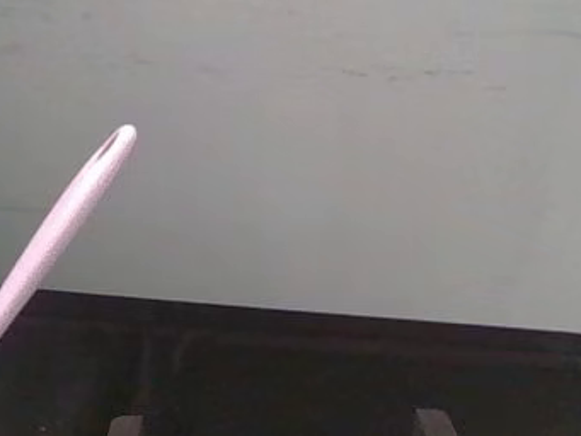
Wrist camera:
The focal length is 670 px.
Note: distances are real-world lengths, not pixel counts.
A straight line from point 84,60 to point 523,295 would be 589 millimetres long.
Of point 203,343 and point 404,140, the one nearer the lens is point 203,343.
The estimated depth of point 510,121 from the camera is 768 millimetres.
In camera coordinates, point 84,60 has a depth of 724 millimetres.
